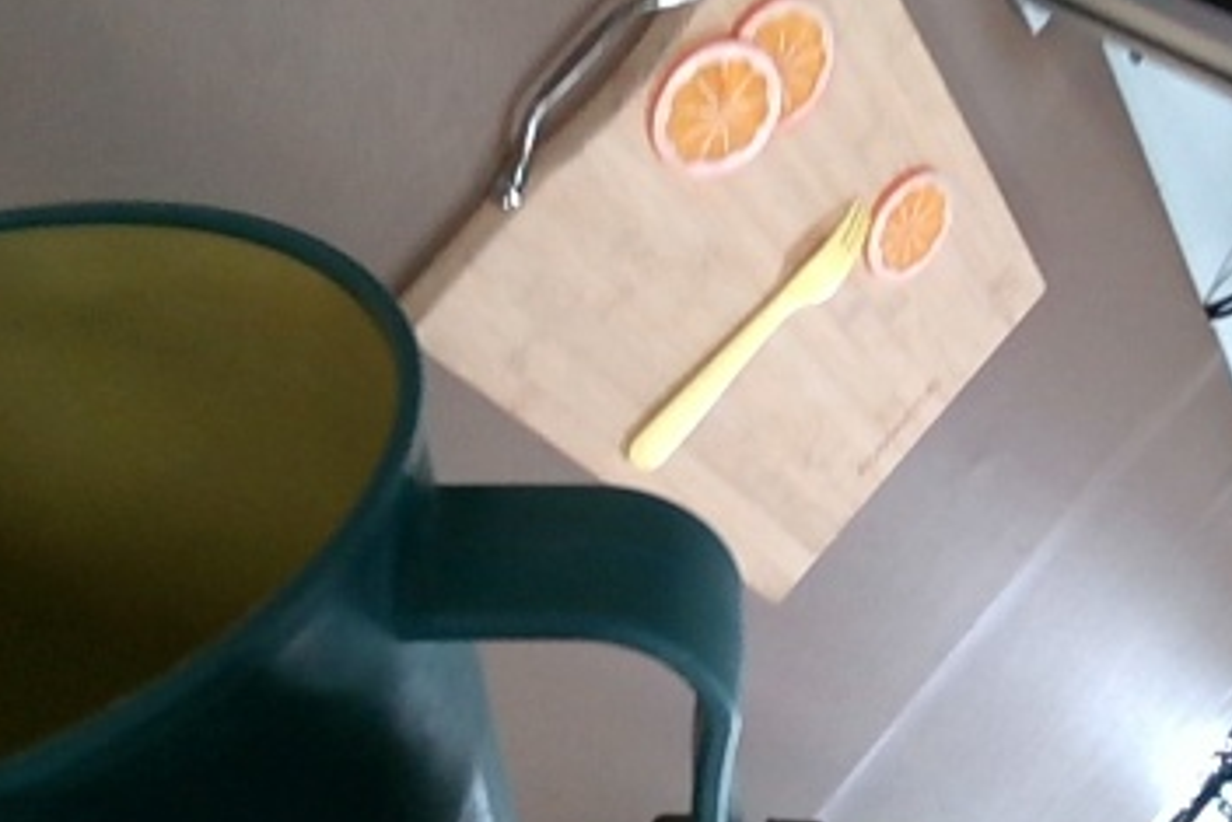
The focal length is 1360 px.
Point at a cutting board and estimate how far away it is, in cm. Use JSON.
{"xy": [572, 306], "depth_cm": 54.0}
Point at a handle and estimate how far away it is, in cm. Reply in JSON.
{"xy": [586, 54], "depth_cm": 49.0}
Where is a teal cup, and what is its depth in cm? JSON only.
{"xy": [96, 750], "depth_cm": 9.4}
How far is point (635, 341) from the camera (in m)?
0.575
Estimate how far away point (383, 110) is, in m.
0.458
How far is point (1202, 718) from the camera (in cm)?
153.3
